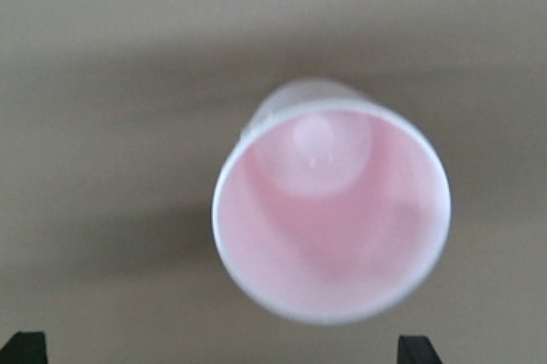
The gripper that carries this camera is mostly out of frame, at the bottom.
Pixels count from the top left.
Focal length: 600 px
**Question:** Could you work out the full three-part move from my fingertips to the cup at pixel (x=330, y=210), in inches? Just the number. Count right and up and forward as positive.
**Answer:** [1.6, 0.6, 4.0]

